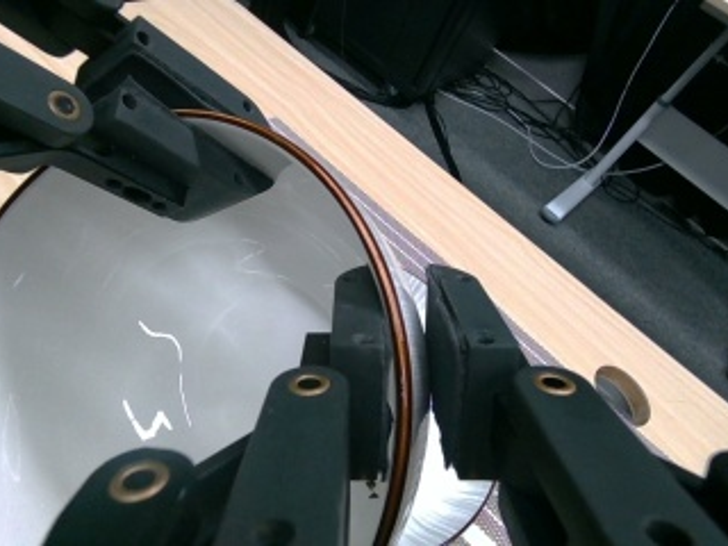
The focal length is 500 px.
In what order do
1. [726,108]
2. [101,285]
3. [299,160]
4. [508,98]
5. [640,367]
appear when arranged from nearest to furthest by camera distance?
[299,160]
[101,285]
[640,367]
[726,108]
[508,98]

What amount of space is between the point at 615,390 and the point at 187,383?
14.52 inches

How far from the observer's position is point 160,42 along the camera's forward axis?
0.101 meters

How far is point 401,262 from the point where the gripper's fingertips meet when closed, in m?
0.266

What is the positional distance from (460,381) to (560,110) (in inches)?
90.99

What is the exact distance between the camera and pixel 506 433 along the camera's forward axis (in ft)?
0.212

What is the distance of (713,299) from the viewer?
5.834 feet

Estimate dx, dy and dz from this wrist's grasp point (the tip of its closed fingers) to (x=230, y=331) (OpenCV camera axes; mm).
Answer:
(-44, 9, 22)

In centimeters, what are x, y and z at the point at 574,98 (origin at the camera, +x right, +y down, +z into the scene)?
(87.8, -72.7, 206.6)

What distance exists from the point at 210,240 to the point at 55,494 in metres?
0.070

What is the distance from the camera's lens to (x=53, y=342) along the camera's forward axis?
0.401 feet

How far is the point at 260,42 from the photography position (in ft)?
1.640

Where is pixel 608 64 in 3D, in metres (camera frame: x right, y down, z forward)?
(0.879, -0.750, 1.777)

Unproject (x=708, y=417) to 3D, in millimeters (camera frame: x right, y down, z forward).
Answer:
(279, 117, 401)

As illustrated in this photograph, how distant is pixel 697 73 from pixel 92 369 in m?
1.876

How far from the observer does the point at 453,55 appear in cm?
162.3

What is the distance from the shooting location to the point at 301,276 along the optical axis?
124mm

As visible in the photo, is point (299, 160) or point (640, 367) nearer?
point (299, 160)

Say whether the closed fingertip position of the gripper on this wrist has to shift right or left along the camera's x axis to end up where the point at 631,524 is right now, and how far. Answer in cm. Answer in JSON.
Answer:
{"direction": "right", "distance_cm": 1.6}

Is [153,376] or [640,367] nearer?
[153,376]

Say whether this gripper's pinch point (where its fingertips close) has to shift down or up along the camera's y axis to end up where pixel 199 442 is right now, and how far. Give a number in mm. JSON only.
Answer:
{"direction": "down", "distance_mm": 40}

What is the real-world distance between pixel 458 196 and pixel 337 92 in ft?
0.535

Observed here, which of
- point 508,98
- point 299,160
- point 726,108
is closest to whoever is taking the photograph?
point 299,160

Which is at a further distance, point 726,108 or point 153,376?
point 726,108

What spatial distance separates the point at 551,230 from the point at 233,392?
1.670m

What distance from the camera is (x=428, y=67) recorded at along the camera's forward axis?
1.595 meters

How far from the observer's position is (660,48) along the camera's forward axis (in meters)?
1.600
